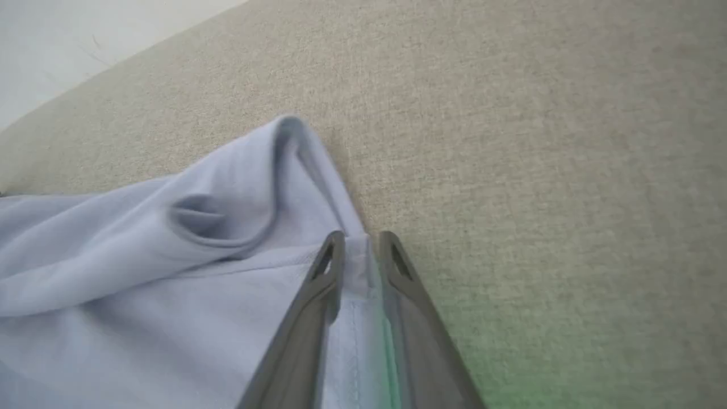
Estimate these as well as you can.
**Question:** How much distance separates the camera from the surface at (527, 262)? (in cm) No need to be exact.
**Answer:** 10cm.

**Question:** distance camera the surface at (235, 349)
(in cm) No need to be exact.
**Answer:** 10cm.

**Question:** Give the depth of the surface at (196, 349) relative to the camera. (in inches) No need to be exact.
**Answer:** 4in.

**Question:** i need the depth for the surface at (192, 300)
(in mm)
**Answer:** 116mm.

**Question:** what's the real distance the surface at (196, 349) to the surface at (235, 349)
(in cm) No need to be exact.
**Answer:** 2cm.

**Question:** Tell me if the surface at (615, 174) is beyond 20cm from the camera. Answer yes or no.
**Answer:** No.

